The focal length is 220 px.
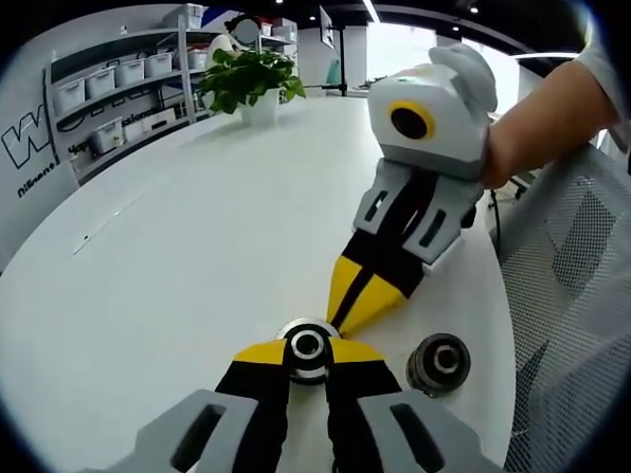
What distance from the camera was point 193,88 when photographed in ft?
6.723

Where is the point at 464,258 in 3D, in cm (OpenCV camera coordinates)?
(15.5, 2.3, 19.6)

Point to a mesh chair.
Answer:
(587, 288)

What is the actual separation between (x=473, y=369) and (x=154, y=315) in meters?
0.263

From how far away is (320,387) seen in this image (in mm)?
117

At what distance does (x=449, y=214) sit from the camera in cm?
11.8

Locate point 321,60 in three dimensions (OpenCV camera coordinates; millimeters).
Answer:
(114, -3780, 3741)

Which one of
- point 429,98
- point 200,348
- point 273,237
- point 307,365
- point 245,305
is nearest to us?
point 429,98

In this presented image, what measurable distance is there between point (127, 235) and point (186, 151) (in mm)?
387

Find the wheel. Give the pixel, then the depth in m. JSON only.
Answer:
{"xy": [306, 344], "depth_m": 0.123}

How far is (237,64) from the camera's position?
1.772ft

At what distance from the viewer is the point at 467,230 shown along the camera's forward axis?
0.758 ft

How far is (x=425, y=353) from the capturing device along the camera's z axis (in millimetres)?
113

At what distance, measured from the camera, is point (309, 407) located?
10.6cm

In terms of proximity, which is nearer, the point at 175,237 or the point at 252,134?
the point at 175,237

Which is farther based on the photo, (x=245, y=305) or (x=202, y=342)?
(x=245, y=305)

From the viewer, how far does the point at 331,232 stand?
23.2 centimetres

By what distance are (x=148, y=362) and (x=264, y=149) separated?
0.446 metres

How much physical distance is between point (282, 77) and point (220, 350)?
73.9cm
